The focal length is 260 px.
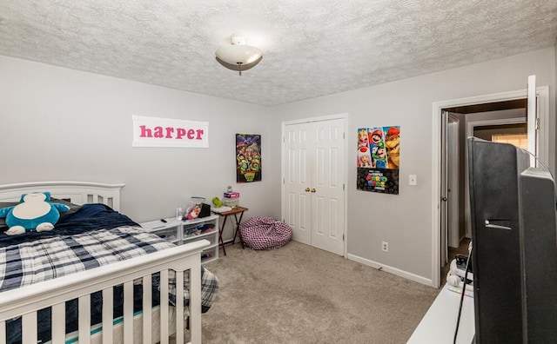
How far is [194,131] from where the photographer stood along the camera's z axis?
3.65m

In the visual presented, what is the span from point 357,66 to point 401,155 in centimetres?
115

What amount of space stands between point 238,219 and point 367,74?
9.22 ft

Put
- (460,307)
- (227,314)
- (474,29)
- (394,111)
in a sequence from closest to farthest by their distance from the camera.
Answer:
1. (460,307)
2. (474,29)
3. (227,314)
4. (394,111)

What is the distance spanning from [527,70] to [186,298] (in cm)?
316

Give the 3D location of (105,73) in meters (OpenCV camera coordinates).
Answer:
(-1.88, -1.07, 2.81)

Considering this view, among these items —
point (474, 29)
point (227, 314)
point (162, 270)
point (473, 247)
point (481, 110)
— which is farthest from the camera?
point (481, 110)

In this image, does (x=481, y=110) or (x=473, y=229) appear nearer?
(x=473, y=229)

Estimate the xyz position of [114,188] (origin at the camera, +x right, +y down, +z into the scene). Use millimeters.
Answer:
(-1855, 192, 2920)

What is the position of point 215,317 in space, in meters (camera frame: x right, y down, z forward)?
(-0.55, 1.27, 2.26)

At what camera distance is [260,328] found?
2131mm

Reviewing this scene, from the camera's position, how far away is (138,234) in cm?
202

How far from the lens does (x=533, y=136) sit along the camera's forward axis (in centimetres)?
106

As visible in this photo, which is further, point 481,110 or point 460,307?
point 481,110

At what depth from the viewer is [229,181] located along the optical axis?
4.08 meters

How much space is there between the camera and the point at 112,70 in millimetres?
2715

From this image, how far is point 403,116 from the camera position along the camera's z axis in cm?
295

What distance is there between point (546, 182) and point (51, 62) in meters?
3.55

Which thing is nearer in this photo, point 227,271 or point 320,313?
point 320,313

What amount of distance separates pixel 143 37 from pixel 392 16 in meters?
1.78

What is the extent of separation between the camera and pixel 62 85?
8.68ft

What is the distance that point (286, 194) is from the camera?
439 centimetres

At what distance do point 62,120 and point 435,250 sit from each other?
4.16m
